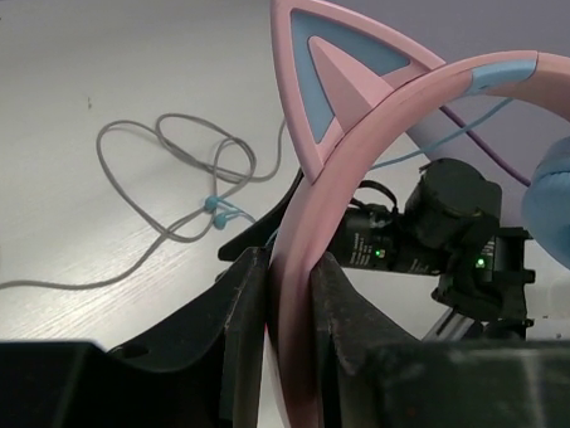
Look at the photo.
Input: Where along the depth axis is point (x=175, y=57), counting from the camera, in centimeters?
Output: It's 72.7 cm away.
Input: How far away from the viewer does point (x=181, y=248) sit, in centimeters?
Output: It's roughly 59.0 cm from the lens.
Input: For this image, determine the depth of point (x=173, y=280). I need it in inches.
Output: It's about 22.3 in away.
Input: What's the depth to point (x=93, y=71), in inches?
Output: It's roughly 25.9 in from the lens.
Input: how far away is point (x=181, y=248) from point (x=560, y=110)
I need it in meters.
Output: Roughly 0.484 m in a straight line.
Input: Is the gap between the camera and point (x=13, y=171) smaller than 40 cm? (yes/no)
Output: No.
